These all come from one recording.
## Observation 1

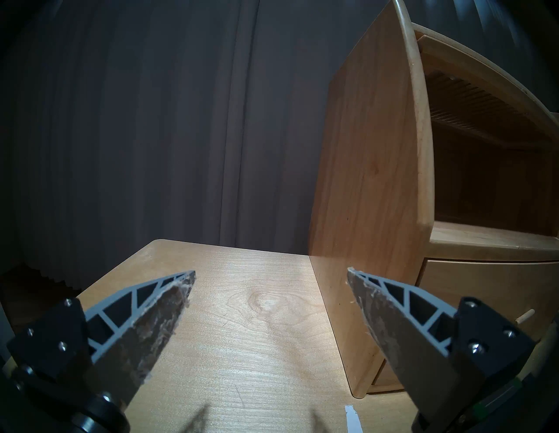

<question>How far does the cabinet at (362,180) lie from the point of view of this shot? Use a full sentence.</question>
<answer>The camera is separated from the cabinet at (362,180) by 23.5 centimetres.</answer>
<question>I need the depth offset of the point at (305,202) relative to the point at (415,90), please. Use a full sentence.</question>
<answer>The depth of the point at (305,202) exceeds that of the point at (415,90) by 86.1 centimetres.</answer>
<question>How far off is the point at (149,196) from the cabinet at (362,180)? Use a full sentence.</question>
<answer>The distance of the cabinet at (362,180) from the point at (149,196) is about 103.5 centimetres.</answer>
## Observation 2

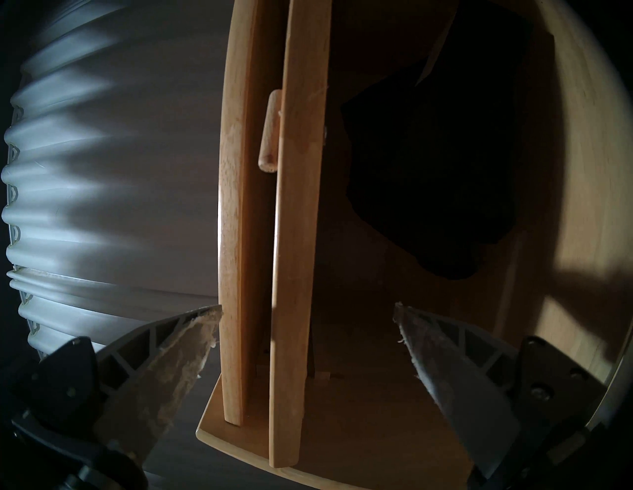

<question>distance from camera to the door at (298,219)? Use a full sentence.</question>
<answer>The door at (298,219) sits 10.0 centimetres from the camera.</answer>
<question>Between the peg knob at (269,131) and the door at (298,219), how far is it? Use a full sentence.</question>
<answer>The distance separating the door at (298,219) and the peg knob at (269,131) is roughly 4.0 centimetres.</answer>
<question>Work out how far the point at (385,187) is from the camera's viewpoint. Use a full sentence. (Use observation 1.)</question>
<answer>The depth of the point at (385,187) is 18.3 centimetres.</answer>
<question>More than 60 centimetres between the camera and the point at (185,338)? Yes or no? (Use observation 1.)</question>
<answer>No.</answer>
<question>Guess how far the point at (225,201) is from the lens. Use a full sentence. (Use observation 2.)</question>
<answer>The distance from the camera to the point at (225,201) comes out to 12.7 centimetres.</answer>
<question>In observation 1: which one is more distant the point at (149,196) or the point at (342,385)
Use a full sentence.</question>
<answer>Out of the point at (149,196) and the point at (342,385), the one further from the camera is the point at (149,196).</answer>
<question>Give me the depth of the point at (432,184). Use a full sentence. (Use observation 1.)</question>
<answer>Along the camera's viewing axis, the point at (432,184) is 13.4 centimetres out.</answer>
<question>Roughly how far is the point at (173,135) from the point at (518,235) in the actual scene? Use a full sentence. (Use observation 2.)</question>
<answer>Measured in 3D, the distance from the point at (173,135) to the point at (518,235) is 106.6 centimetres.</answer>
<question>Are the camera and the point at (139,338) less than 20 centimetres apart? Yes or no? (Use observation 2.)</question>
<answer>Yes.</answer>
